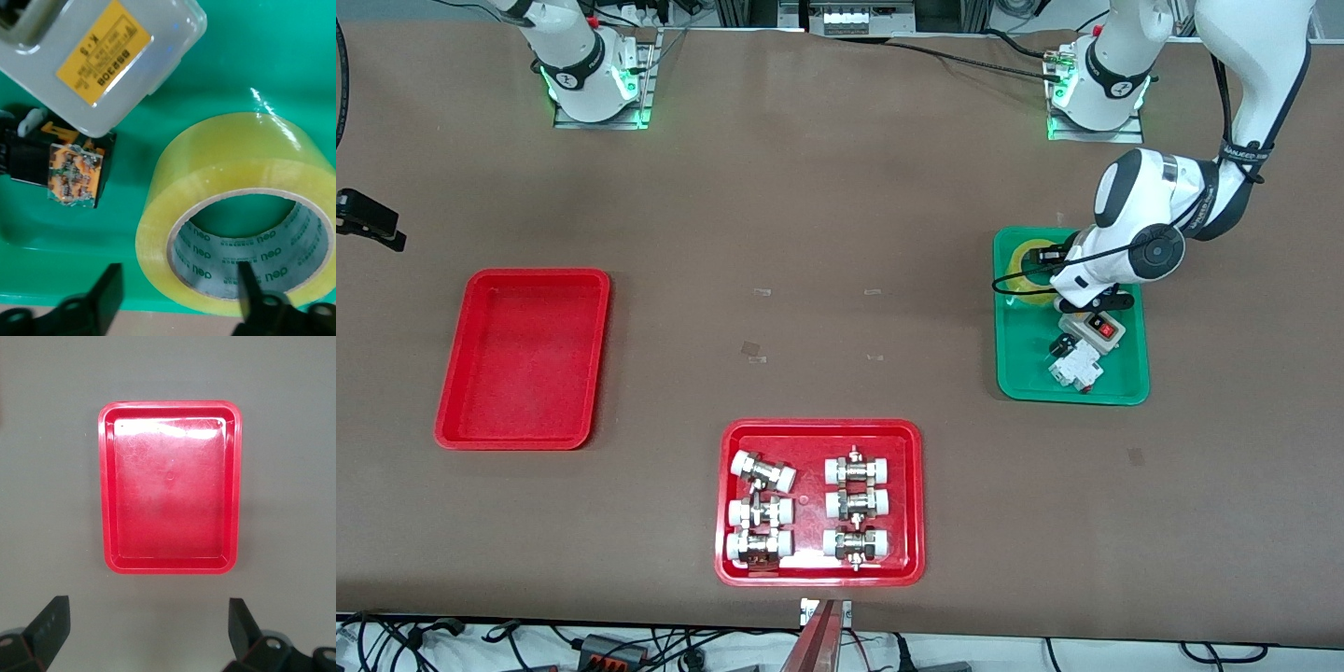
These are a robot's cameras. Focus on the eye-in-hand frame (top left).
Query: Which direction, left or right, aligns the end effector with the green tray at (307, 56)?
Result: right
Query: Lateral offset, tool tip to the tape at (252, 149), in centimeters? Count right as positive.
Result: 3.2
